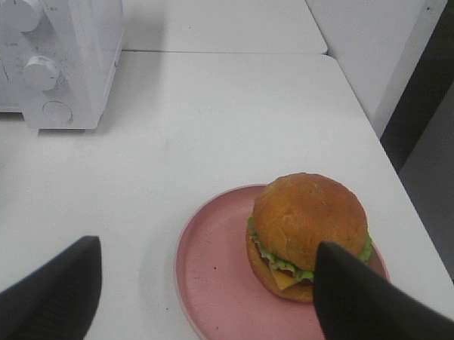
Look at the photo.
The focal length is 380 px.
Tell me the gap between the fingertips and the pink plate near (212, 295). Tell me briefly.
26.0 cm in a straight line.
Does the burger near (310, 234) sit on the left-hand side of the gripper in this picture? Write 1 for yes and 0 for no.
0
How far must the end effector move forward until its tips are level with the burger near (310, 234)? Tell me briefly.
16.9 cm more.
